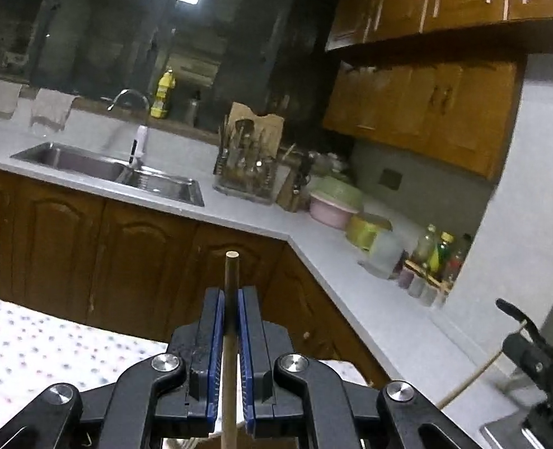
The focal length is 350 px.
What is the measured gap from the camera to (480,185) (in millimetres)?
1177

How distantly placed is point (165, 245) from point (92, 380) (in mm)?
852

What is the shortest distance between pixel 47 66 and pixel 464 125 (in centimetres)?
198.8

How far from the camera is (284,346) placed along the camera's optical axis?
0.301 ft

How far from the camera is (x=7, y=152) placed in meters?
1.06

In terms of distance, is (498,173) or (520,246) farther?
(498,173)

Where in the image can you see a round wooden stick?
(229, 367)

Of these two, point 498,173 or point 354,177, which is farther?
point 354,177

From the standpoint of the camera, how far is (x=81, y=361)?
0.45m

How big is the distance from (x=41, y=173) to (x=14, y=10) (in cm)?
124.1

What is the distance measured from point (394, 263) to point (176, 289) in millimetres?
847

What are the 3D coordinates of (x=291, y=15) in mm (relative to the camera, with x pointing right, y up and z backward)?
(128, 1218, -1769)

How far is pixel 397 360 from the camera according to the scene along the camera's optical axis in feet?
2.31

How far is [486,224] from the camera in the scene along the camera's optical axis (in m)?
0.88

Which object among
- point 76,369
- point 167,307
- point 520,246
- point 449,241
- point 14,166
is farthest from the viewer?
point 167,307

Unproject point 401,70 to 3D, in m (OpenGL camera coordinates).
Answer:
(0.550, 0.638, -1.305)

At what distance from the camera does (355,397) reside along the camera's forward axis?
0.248ft

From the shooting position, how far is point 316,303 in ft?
3.50
